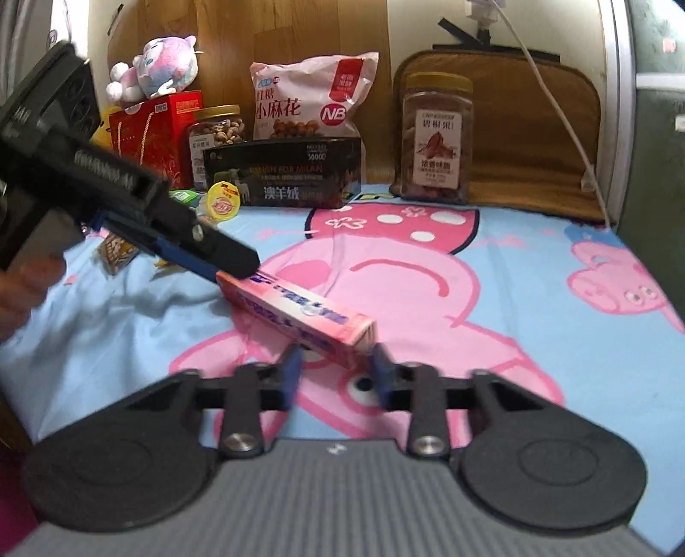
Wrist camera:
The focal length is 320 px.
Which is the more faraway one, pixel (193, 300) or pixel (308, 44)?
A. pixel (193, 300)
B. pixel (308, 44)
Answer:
B
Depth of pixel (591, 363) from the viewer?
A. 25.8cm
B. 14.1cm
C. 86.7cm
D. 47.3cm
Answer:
B
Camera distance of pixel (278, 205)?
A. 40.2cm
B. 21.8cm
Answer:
A
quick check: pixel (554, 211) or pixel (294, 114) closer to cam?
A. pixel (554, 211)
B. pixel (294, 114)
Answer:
A
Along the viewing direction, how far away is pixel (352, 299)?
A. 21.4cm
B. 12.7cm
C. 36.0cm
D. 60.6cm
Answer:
A
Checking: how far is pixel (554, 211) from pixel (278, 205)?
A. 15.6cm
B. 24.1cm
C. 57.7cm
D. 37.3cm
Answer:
D
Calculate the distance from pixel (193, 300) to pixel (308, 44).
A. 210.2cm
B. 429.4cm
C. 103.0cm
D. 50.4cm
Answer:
D
